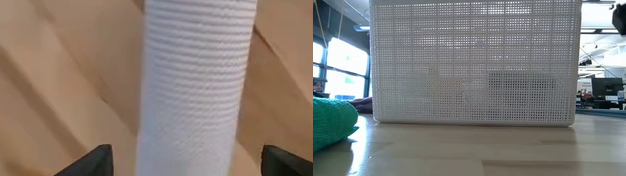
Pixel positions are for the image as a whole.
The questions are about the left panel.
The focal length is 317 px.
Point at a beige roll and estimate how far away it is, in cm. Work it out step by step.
Location: (191, 102)
Opposite edges: (140, 108), (237, 119)
Span in the image = √((237 - 140)² + (119 - 108)²) = 98 px
Actual span ≈ 5.0 cm
Distance = focal length · actual span / span in the image = 317 · 5.0 / 98 = 16.2 cm
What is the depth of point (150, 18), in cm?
14.6
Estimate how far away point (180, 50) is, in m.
0.141
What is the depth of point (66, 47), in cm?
19.5
